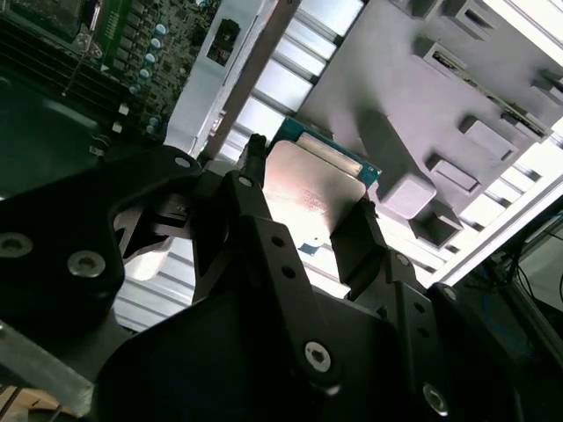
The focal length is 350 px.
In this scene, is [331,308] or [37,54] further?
[37,54]

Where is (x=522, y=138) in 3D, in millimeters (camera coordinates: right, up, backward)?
(241, 70, -343)

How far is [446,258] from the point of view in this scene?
0.44 metres

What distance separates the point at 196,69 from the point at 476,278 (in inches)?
51.51

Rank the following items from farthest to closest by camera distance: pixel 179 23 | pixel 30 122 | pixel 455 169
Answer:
pixel 455 169
pixel 30 122
pixel 179 23

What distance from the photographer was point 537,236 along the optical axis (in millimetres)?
1244

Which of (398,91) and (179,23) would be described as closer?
(179,23)

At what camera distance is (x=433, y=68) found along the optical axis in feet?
1.03

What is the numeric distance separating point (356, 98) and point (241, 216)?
10.87 inches

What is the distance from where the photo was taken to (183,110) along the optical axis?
0.580ft

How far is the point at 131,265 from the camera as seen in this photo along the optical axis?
23.8 centimetres

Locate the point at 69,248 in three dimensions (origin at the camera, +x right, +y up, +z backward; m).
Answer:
(-0.039, -0.007, -0.064)

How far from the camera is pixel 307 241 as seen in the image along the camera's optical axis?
15.8cm

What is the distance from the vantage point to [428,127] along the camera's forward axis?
0.34 meters

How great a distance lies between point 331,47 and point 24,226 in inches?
12.04

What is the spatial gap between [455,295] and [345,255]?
46 mm

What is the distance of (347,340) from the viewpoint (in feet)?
0.25

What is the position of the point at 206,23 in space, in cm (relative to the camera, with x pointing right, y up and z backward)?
(-6.2, 15.5, -28.9)

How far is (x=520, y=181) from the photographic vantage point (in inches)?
14.85

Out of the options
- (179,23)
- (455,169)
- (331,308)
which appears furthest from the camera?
(455,169)

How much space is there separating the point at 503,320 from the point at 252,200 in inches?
78.15

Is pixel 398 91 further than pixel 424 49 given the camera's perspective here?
Yes

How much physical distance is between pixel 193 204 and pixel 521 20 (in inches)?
13.22
